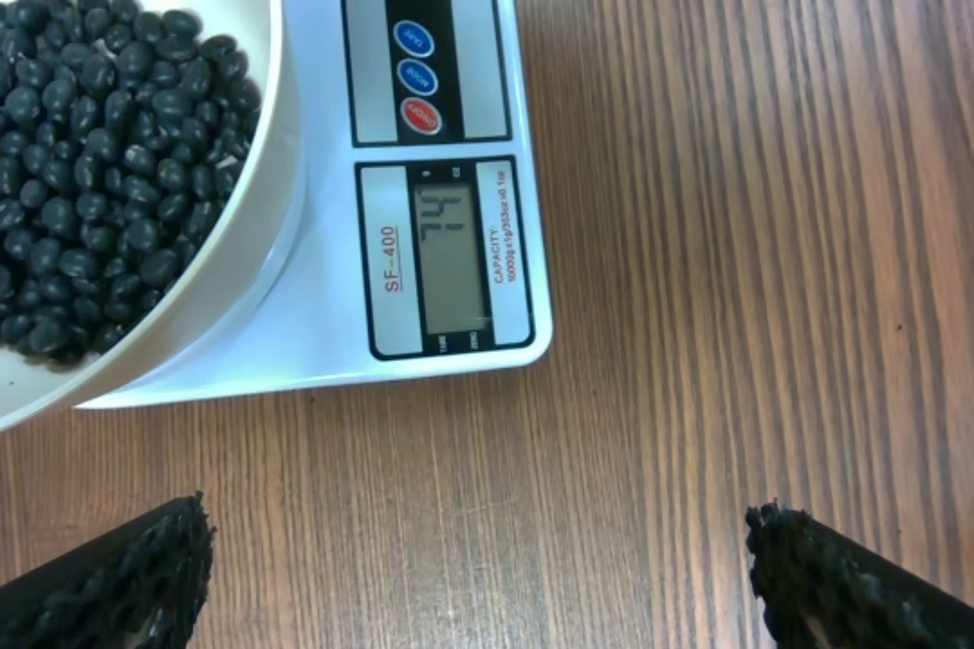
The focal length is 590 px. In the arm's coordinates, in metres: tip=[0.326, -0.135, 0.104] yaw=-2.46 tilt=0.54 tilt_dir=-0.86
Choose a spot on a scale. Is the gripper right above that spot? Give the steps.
Scale: pixel (399, 294)
Where the gripper would land: (498, 444)
Offset right in the picture ≈ -0.034 m
Offset up in the picture ≈ 0.052 m
Picture right, in the arm's axes = (cos(yaw), sin(yaw)) = (cos(-2.46), sin(-2.46)) = (-0.777, -0.630)
Picture up, in the arm's axes = (-sin(yaw), cos(yaw)) = (0.630, -0.777)
Move = offset right × picture right + offset up × picture up = -0.034 × (-0.777, -0.630) + 0.052 × (0.630, -0.777) = (0.059, -0.019) m
New position = tip + move = (0.326, -0.135) + (0.059, -0.019) = (0.385, -0.154) m
Length of the move = √(0.059² + (-0.019)²) = 0.062 m
Lined up (within 0.02 m)? 0.062 ≥ 0.02, so no
